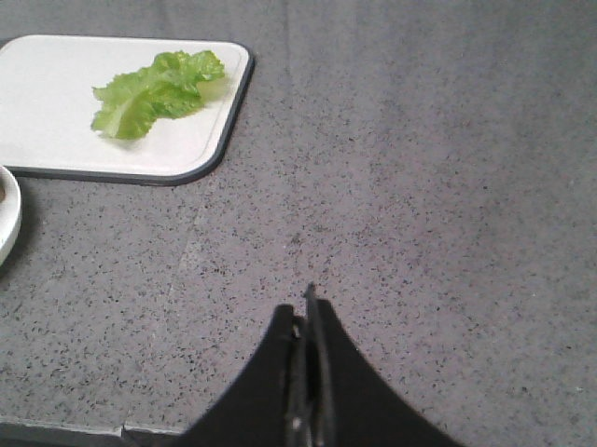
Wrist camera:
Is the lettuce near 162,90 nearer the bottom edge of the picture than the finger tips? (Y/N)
N
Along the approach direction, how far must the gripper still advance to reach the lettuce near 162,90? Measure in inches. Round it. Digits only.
15
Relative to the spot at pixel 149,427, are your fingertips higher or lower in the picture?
higher
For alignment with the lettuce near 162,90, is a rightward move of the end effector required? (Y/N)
N
